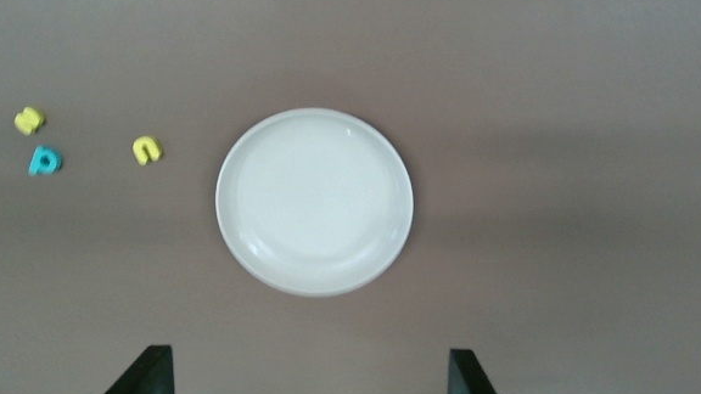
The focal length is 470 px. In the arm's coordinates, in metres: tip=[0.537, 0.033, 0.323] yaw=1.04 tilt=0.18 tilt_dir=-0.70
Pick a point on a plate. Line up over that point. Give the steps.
Plate: pixel (314, 197)
Spot straight below the gripper: (341, 155)
Error right in the picture ≈ -0.028 m
Error up in the picture ≈ -0.045 m
Picture right, in the arm's axes = (cos(yaw), sin(yaw)) = (cos(1.04), sin(1.04)) = (0.506, 0.862)
Picture up, in the arm's axes = (-sin(yaw), cos(yaw)) = (-0.862, 0.506)
Move = error right × picture right + error up × picture up = -0.028 × (0.506, 0.862) + (-0.045) × (-0.862, 0.506) = (0.025, -0.047) m
Target = tip + move = (0.537, 0.033) + (0.025, -0.047) = (0.562, -0.014) m
Length of the move = √(0.025² + (-0.047)²) = 0.053 m
Lined up before the move (within 0.02 m)? 0.053 ≥ 0.02, so no
